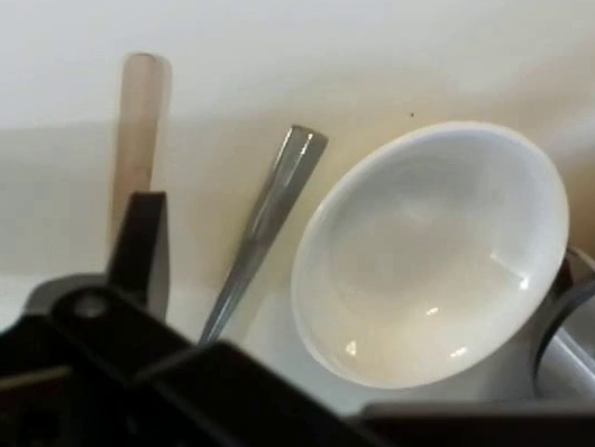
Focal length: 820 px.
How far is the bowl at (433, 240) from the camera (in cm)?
37.9
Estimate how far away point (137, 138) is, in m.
0.339
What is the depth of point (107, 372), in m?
0.101
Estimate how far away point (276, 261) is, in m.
0.385
